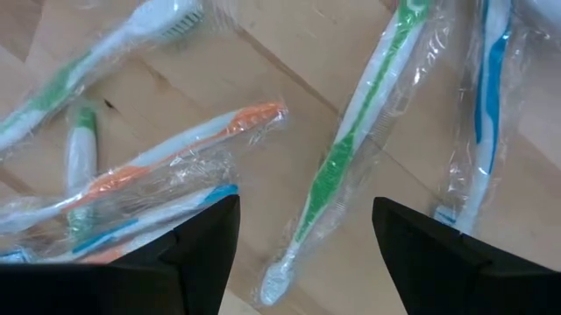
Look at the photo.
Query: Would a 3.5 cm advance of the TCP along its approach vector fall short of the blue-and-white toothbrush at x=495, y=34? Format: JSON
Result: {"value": false}
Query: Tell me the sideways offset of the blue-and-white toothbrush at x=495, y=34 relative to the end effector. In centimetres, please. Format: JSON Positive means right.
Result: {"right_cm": 6.8}
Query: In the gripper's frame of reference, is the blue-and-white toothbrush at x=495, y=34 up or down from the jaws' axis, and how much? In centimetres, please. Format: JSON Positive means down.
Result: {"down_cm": -6.2}
